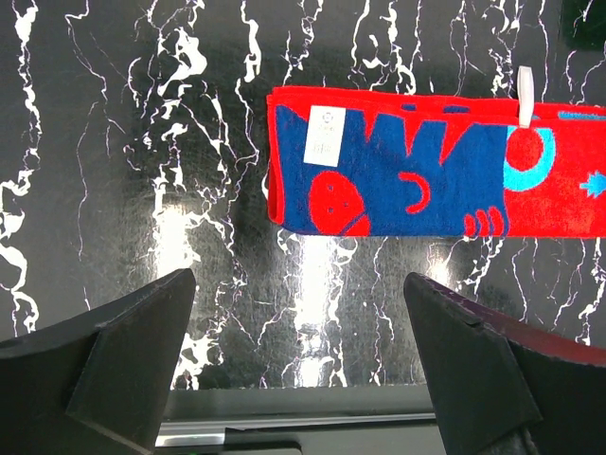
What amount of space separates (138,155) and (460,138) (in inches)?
11.42

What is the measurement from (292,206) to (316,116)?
0.264ft

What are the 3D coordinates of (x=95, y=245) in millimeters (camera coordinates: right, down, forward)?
(-176, 13, 308)

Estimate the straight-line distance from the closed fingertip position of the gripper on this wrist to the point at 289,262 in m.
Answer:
0.188

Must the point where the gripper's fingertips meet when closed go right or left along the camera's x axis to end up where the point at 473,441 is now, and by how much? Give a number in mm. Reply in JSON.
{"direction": "right", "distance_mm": 44}

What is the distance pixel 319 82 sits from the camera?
328mm

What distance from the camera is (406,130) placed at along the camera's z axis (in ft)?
1.098

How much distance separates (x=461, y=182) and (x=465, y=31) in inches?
5.64

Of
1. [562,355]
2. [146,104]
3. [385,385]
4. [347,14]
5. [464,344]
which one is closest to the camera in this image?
[562,355]

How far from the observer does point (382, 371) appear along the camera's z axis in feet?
1.182

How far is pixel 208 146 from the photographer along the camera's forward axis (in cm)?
31.7

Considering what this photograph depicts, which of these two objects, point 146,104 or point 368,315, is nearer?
point 146,104

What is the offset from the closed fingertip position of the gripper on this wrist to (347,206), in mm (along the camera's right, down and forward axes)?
(41, -41, 182)

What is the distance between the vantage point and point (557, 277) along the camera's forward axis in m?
0.385

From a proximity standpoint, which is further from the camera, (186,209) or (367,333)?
(367,333)

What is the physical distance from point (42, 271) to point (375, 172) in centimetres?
29.6

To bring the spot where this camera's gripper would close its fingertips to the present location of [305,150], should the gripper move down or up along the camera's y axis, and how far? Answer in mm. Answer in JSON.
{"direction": "up", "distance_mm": 90}

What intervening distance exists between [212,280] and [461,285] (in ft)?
0.793

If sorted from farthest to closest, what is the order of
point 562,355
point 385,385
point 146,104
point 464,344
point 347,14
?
point 385,385, point 347,14, point 146,104, point 464,344, point 562,355

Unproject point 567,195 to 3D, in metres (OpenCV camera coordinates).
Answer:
(0.266, -0.036, 0.369)

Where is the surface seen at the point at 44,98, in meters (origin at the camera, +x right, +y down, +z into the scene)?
(-0.208, -0.107, 0.293)

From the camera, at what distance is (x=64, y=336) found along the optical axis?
0.255 feet

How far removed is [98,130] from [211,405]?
26.1cm

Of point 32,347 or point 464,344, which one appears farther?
point 464,344

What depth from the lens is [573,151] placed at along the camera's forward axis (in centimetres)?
36.8

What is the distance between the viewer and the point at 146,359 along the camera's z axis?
0.104 metres

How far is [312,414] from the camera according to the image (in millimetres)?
358
